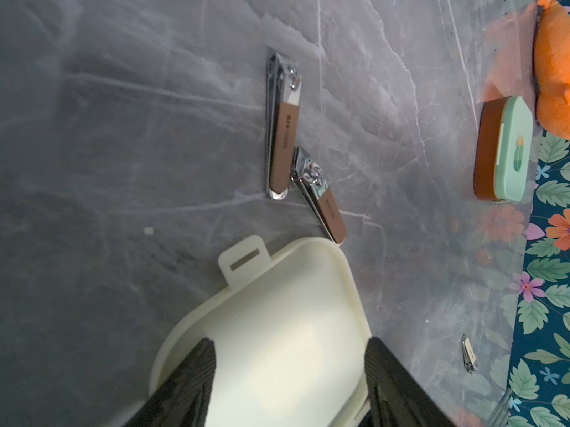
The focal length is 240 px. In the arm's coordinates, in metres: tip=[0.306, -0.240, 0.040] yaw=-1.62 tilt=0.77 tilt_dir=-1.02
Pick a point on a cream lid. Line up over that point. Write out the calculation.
Cream lid: pixel (278, 314)
Where the gripper would land: (260, 323)
Error right in the image: about 0.011 m
Error up in the image: about 0.002 m
Image right, in the arm's axes = (cos(yaw), sin(yaw)) = (cos(-1.62), sin(-1.62)) = (-0.049, -0.999)
Image up, in the arm's axes = (-sin(yaw), cos(yaw)) = (0.999, -0.049)
Move = error right * image right + error up * image up = 0.011 * (-0.049, -0.999) + 0.002 * (0.999, -0.049) = (0.001, -0.011) m
Target = tip + move = (0.306, -0.240) + (0.001, -0.011) = (0.307, -0.251) m
Length of the move = sqrt(0.001^2 + (-0.011)^2) = 0.011 m
Lined up already (within 0.02 m)? 0.011 < 0.02, so yes
